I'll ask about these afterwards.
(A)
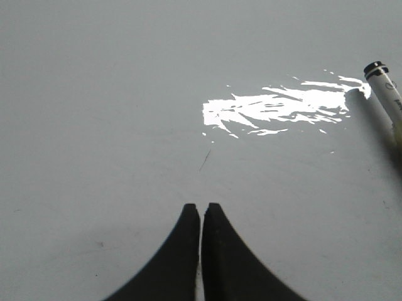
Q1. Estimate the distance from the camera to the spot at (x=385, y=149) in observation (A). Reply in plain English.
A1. The scene depth at the spot at (x=385, y=149) in observation (A) is 8.6 in.

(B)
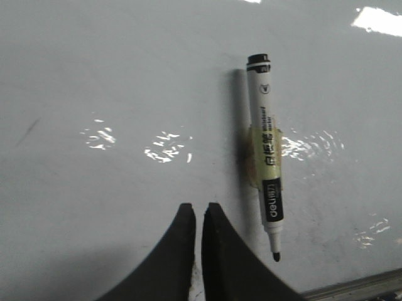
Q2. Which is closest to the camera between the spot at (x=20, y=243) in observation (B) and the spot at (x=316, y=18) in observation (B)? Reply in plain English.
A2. The spot at (x=20, y=243) in observation (B) and the spot at (x=316, y=18) in observation (B) differ in depth, and the closer of them is the spot at (x=20, y=243) in observation (B).

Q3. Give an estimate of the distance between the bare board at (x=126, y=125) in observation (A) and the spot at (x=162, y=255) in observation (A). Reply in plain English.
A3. From the bare board at (x=126, y=125) in observation (A) to the spot at (x=162, y=255) in observation (A) it is 6.2 in.

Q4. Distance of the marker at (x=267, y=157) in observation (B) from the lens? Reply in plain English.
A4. The marker at (x=267, y=157) in observation (B) lies at roughly 7.7 in from the camera.

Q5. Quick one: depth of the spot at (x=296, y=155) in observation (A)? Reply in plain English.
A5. The spot at (x=296, y=155) in observation (A) sits 8.5 in from the camera.

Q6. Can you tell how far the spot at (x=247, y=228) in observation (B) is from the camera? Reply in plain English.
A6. The spot at (x=247, y=228) in observation (B) sits 8.7 in from the camera.

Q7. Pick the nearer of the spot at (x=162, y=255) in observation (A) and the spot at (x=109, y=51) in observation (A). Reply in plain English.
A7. Between the spot at (x=162, y=255) in observation (A) and the spot at (x=109, y=51) in observation (A), the one closer to the camera is the spot at (x=162, y=255) in observation (A).

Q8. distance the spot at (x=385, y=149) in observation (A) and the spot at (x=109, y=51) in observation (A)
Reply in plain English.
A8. The real-world distance between the spot at (x=385, y=149) in observation (A) and the spot at (x=109, y=51) in observation (A) is approximately 8.6 in.

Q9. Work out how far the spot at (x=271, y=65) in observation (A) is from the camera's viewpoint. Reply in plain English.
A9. The estimated depth of the spot at (x=271, y=65) in observation (A) from the camera is 9.7 in.

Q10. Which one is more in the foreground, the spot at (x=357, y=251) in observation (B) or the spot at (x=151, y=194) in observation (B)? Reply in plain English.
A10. Between the spot at (x=357, y=251) in observation (B) and the spot at (x=151, y=194) in observation (B), the lens is nearest to the spot at (x=151, y=194) in observation (B).

